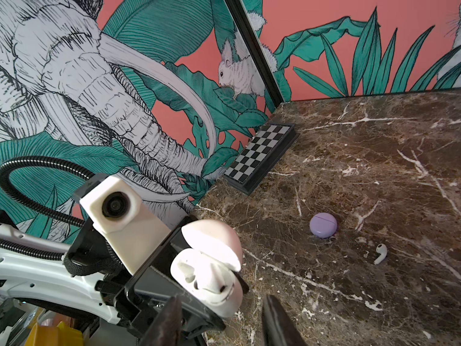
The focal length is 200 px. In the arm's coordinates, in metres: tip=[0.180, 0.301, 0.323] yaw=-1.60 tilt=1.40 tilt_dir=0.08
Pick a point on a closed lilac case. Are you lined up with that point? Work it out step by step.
Closed lilac case: pixel (323, 225)
Where the gripper would land if lowered straight down: below the picture
Error right in the picture ≈ 0.061 m
Error up in the picture ≈ 0.227 m
Picture right, in the arm's axes = (cos(yaw), sin(yaw)) = (cos(-1.60), sin(-1.60)) = (-0.029, -1.000)
Picture up, in the arm's axes = (-sin(yaw), cos(yaw)) = (1.000, -0.029)
Move = error right × picture right + error up × picture up = 0.061 × (-0.029, -1.000) + 0.227 × (1.000, -0.029) = (0.225, -0.068) m
New position = tip + move = (0.180, 0.301) + (0.225, -0.068) = (0.405, 0.233) m
Distance to move = √(0.225² + (-0.068)²) = 0.235 m
Lined up (within 0.02 m)? 0.235 ≥ 0.02, so no
